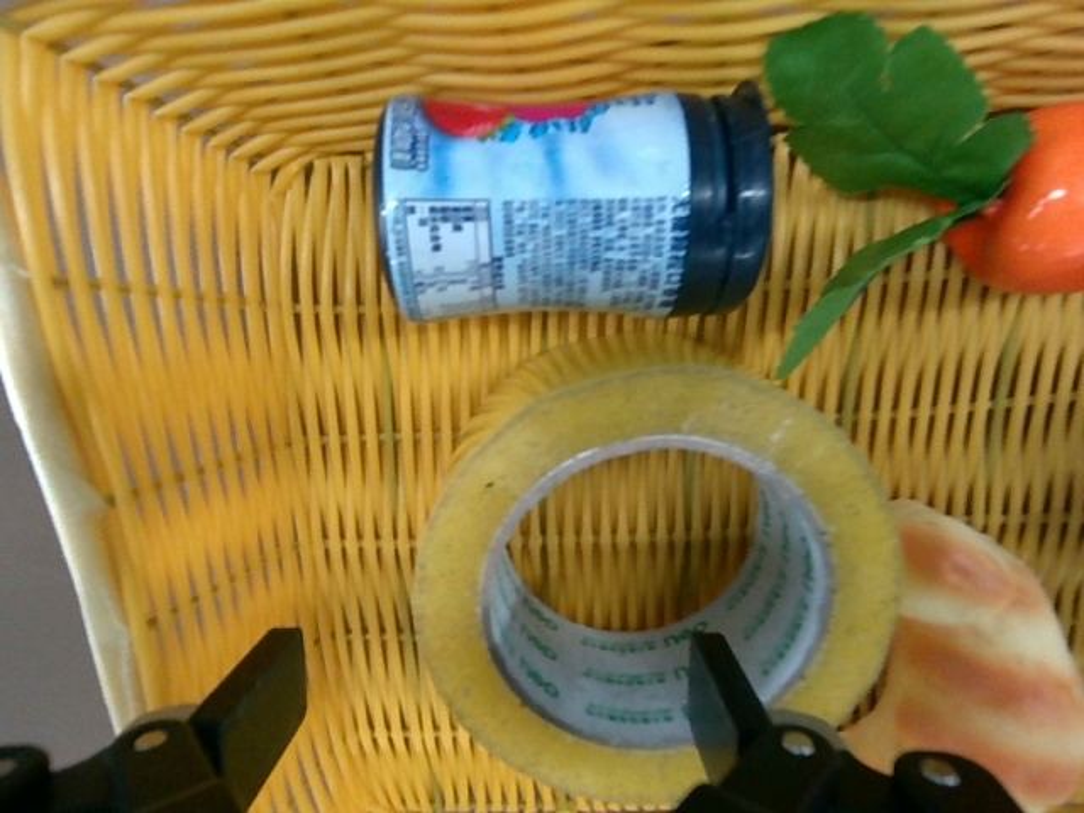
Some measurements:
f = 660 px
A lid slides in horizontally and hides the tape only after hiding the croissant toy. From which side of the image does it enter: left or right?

right

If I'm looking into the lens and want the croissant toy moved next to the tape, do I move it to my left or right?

right

